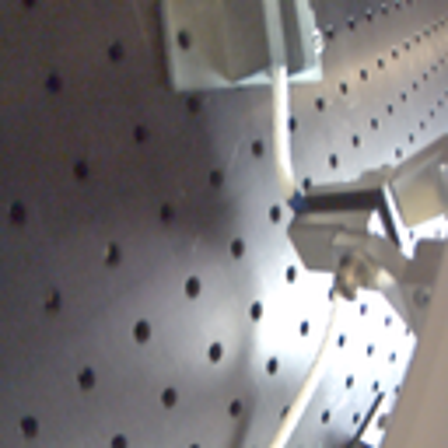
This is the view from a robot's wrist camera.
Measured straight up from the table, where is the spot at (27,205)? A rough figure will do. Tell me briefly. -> It's 0 cm up.
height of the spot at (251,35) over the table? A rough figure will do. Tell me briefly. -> Its height is 2 cm.
